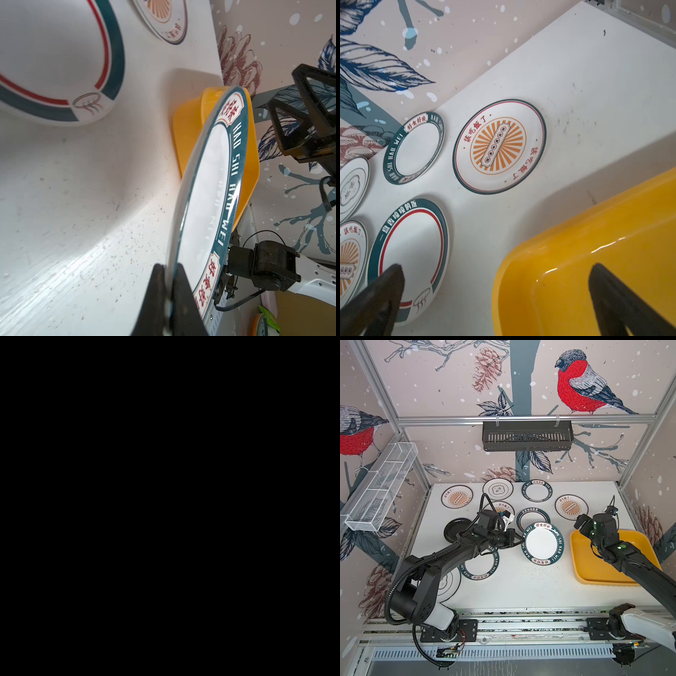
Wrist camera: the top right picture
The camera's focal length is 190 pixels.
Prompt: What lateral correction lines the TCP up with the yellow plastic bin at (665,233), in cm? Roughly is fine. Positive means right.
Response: 18

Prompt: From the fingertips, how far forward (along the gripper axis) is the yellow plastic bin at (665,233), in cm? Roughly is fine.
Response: 8

